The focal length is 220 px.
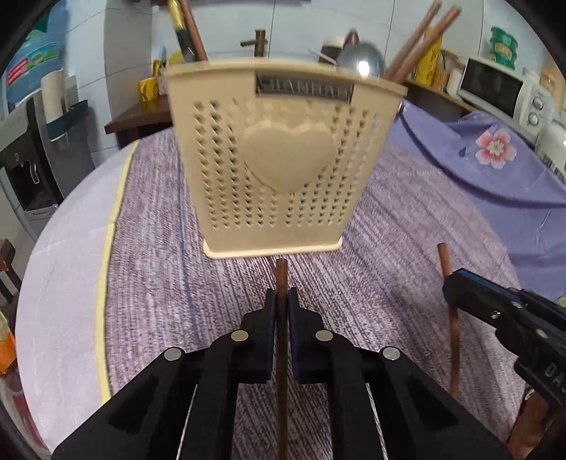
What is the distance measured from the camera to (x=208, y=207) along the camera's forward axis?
0.481ft

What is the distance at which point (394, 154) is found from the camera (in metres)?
0.397

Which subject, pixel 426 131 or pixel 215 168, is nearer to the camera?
pixel 215 168

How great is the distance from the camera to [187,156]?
112 mm

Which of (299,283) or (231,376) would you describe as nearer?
(231,376)

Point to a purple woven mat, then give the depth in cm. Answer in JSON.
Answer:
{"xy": [406, 226], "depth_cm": 24.2}

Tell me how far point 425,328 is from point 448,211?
23.0cm

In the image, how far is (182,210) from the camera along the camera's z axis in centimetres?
22.6

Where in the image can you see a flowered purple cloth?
(495, 148)

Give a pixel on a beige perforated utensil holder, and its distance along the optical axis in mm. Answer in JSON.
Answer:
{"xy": [279, 159], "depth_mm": 124}

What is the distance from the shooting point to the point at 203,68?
74mm

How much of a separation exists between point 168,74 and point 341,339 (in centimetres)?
14.2

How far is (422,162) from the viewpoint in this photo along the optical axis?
1.310 ft

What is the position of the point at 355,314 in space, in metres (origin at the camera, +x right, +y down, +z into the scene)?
(0.060, 0.063, 0.164)

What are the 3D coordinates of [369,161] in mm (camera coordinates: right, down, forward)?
(60, -53, 135)

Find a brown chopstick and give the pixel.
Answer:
(282, 353)

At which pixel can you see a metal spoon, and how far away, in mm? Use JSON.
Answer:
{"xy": [364, 64], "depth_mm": 109}

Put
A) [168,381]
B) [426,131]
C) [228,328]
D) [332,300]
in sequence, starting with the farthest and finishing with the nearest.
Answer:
[426,131] → [332,300] → [228,328] → [168,381]

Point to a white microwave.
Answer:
(495, 92)

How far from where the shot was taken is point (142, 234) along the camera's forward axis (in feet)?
0.644

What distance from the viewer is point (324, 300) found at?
0.171 m

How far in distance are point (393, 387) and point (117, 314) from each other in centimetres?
19.6

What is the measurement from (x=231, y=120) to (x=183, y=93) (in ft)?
0.101
